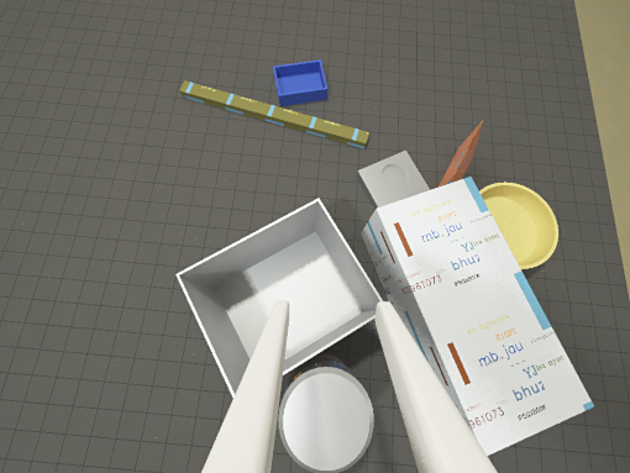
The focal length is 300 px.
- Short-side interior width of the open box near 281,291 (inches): 4
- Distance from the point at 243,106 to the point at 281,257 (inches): 8
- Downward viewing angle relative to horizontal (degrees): 75
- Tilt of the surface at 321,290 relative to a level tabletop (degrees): 0
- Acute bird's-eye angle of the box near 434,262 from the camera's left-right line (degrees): 70
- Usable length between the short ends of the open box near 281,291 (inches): 5
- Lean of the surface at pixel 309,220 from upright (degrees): 0
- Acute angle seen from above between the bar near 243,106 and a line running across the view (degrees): 17
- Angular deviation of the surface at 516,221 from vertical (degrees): 90
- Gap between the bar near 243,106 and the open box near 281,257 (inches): 5
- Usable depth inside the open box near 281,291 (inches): 4
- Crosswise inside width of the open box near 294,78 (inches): 2
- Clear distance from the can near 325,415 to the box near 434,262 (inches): 3
